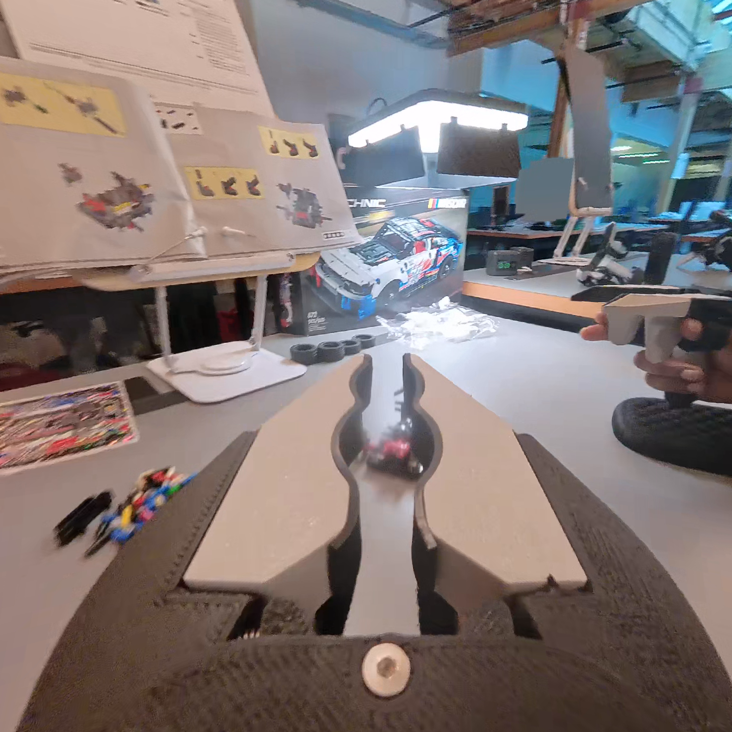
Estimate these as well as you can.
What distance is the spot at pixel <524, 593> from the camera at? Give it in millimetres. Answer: 59 mm.
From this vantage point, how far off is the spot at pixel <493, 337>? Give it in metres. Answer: 0.766 m.
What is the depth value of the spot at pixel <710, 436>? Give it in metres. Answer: 0.377 m.
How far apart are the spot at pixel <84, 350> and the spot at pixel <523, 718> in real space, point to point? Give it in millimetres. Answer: 2497 mm.
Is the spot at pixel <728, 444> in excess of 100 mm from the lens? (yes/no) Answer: Yes.
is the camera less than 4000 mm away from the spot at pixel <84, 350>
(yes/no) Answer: Yes.
